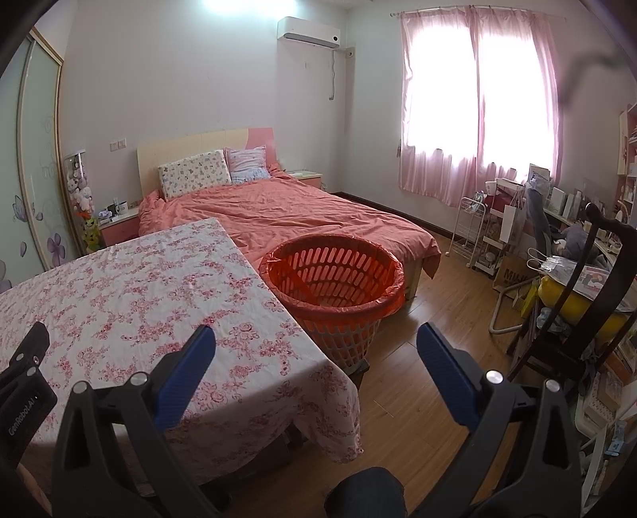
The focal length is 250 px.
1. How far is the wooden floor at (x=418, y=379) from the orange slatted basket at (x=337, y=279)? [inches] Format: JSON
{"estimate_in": 29.5}
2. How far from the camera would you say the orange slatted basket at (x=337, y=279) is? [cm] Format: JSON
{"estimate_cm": 63.5}
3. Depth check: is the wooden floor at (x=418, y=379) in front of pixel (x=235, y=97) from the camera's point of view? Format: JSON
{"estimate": true}
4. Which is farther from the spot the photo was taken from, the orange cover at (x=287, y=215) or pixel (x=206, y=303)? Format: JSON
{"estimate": "orange cover at (x=287, y=215)"}
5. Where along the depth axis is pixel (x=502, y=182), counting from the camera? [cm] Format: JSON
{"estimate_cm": 145.0}
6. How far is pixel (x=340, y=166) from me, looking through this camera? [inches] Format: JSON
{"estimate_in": 130.7}
